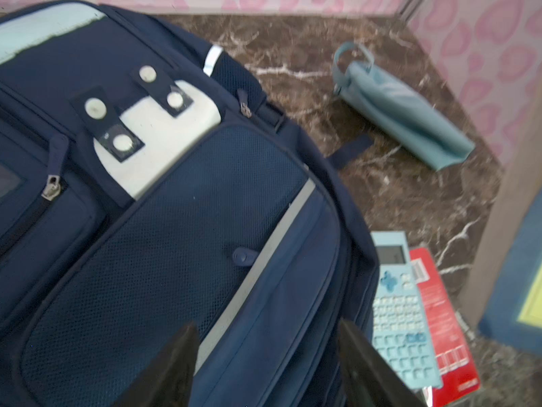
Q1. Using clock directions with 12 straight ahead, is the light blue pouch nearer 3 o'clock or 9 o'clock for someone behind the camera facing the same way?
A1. 3 o'clock

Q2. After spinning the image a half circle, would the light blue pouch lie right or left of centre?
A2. left

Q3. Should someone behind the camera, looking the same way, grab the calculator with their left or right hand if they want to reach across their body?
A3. left

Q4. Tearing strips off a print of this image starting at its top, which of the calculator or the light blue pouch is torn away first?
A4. the light blue pouch

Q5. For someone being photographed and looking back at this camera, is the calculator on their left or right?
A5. left

